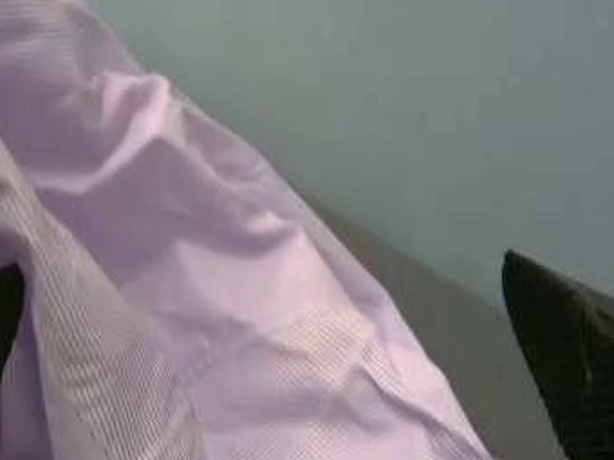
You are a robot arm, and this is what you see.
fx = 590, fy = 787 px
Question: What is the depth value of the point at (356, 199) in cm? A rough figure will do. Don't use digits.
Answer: sixty-eight centimetres

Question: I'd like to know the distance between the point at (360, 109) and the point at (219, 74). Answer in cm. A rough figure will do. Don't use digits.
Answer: twenty-two centimetres

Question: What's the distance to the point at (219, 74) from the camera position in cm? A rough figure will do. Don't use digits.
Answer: seventy-seven centimetres

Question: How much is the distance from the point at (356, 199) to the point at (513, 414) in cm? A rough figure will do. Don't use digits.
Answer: twenty-eight centimetres

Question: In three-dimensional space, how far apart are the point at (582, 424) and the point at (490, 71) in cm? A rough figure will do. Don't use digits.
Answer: forty-eight centimetres

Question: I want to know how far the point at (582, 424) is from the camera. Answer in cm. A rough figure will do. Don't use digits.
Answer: eleven centimetres

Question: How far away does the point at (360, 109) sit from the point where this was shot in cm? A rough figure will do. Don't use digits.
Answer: sixty-five centimetres

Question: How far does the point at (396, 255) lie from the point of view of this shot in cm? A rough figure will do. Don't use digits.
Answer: sixty-four centimetres

